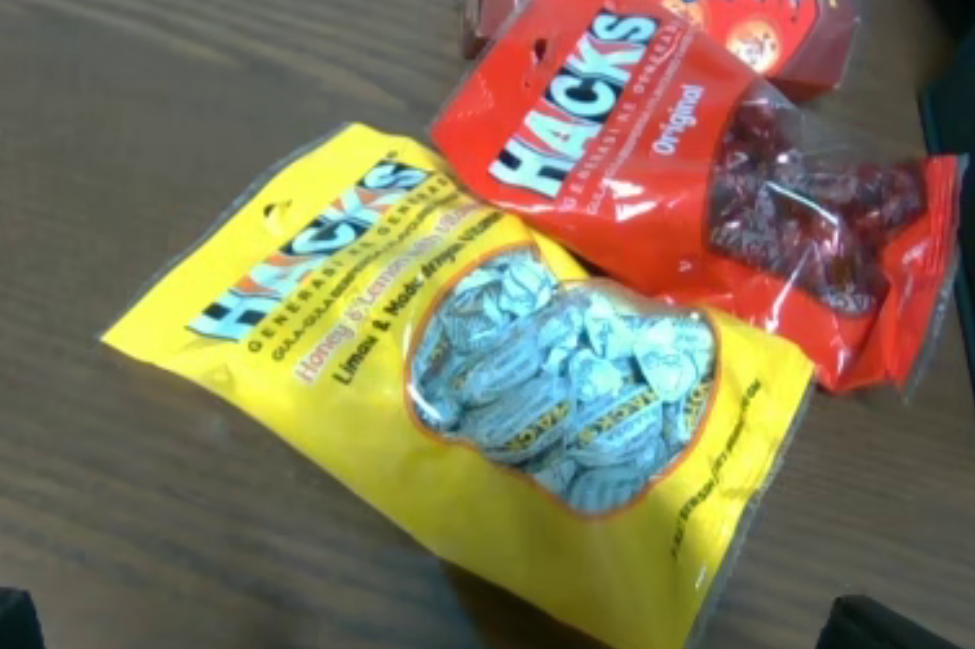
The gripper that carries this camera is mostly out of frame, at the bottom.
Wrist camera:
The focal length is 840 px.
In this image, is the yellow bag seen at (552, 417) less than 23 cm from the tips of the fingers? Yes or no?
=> yes
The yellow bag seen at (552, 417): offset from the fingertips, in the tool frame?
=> right: 3.0 cm, down: 2.6 cm and forward: 9.1 cm
